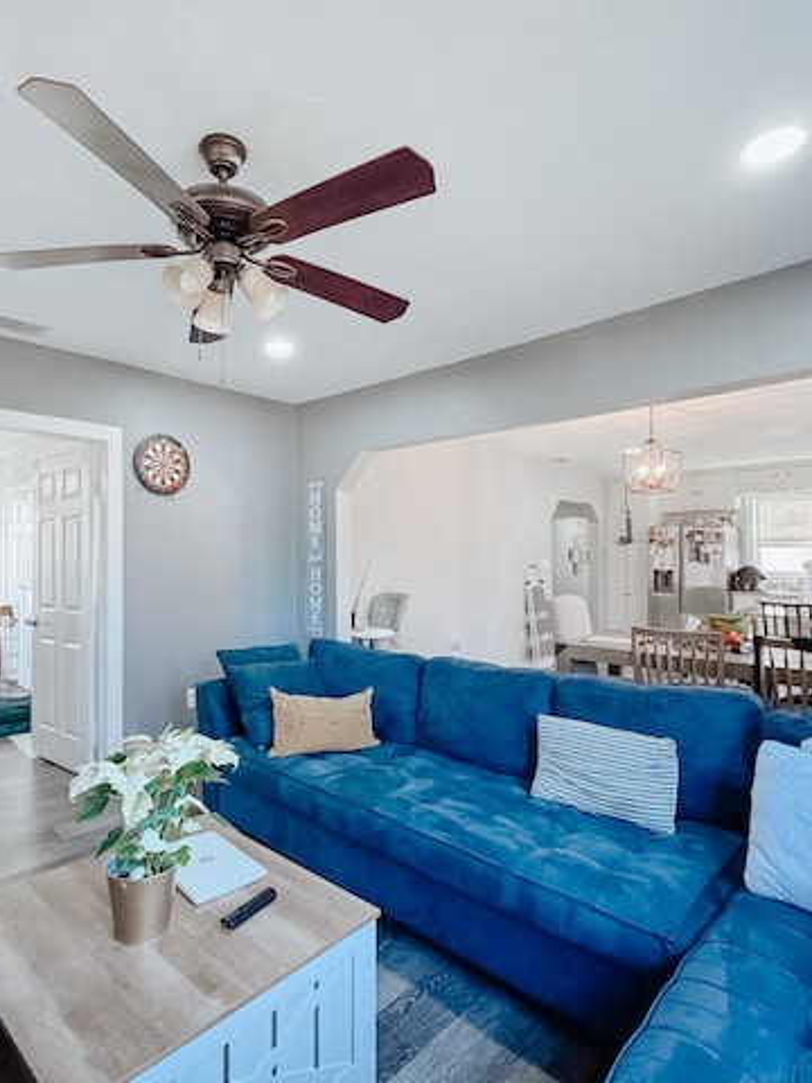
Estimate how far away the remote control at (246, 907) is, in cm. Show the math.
Edges: (222, 928), (276, 890)
Actual size across the line of sight ≈ 16.4 cm
Size in the image = √((276 - 222)² + (928 - 890)²) = 66 px
Focal length ≈ 610 px
Depth = focal length · actual size / size in the image = 610 · 16.4 / 66 = 151.6 cm
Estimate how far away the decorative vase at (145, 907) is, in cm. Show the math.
Edges: (141, 877), (141, 945)
Actual size across the line of sight ≈ 15.8 cm
Size in the image = 945 - 877 = 68 px
Depth = focal length · actual size / size in the image = 610 · 15.8 / 68 = 141.7 cm
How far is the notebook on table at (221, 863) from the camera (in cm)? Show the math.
Edges: (175, 873), (267, 873)
Actual size across the line of sight ≈ 25.7 cm
Size in the image = 267 - 175 = 92 px
Depth = focal length · actual size / size in the image = 610 · 25.7 / 92 = 170.4 cm
